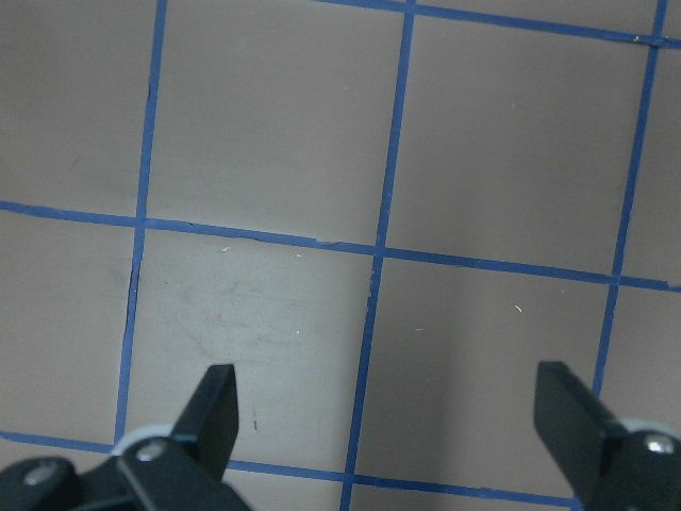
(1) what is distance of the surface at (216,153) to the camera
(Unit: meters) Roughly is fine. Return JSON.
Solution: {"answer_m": 0.49}
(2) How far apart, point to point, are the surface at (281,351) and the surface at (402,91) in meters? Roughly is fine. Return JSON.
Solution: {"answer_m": 0.29}
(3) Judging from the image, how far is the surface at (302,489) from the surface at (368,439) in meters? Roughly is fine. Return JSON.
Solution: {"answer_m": 0.09}
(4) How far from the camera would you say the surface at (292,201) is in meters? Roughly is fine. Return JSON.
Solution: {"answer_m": 0.49}
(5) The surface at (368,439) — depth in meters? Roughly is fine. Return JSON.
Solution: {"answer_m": 0.51}
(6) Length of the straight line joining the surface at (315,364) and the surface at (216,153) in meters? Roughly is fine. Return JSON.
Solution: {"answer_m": 0.23}
